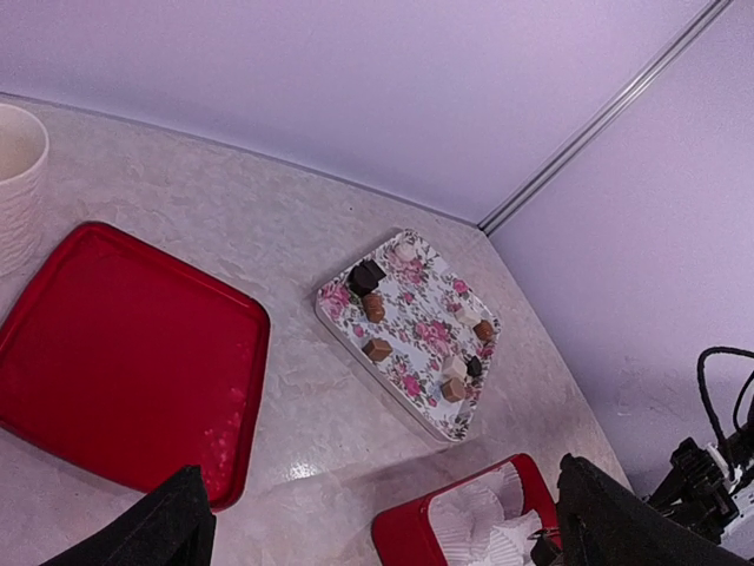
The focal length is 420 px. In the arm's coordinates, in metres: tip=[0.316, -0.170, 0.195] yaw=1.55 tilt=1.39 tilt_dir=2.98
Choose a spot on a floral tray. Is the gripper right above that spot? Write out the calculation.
Floral tray: at (412, 390)
Spot straight below the gripper: below the image
Error right in the image ≈ 0.185 m
Error up in the image ≈ 0.217 m
Image right, in the arm's axes = (cos(yaw), sin(yaw)) = (cos(1.55), sin(1.55)) = (0.021, 1.000)
Image up, in the arm's axes = (-sin(yaw), cos(yaw)) = (-1.000, 0.021)
Move = error right × image right + error up × image up = 0.185 × (0.021, 1.000) + 0.217 × (-1.000, 0.021) = (-0.213, 0.190) m
Target = tip + move = (0.316, -0.170) + (-0.213, 0.190) = (0.103, 0.020) m
Distance to move = √((-0.213)² + 0.190²) = 0.285 m
Lined up (within 0.02 m)? 0.285 ≥ 0.02, so no
